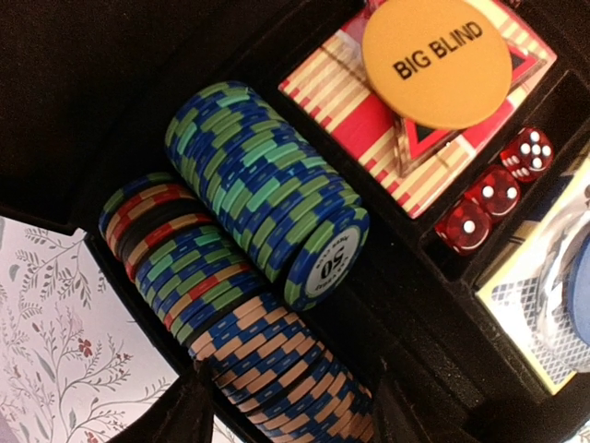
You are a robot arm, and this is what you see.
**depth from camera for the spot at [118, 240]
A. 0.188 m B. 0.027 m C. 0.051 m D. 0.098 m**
D

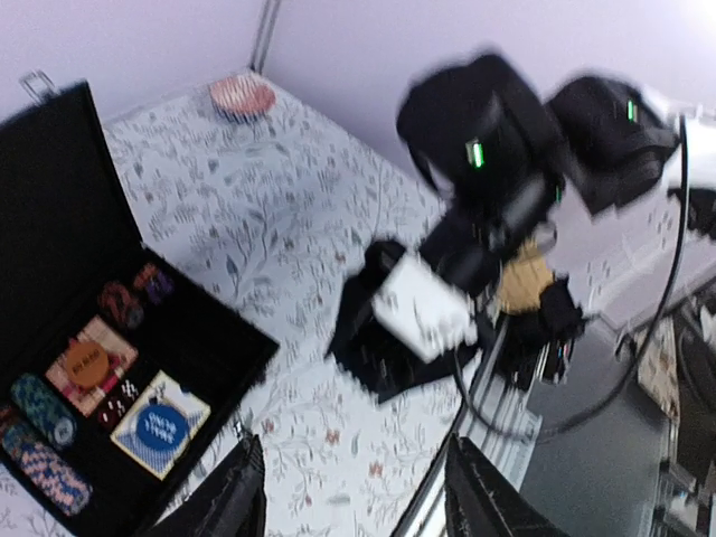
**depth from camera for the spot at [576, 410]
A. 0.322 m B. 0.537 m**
B

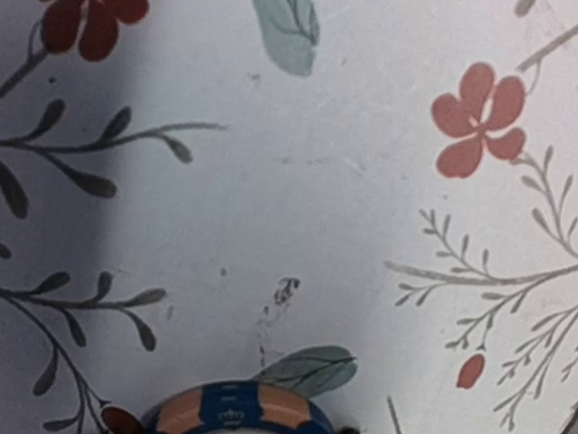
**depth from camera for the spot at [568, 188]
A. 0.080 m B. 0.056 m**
A

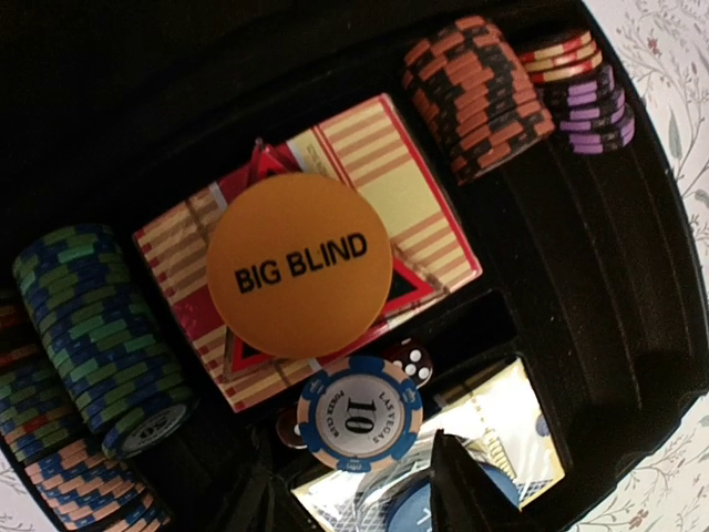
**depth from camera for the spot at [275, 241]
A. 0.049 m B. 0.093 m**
B

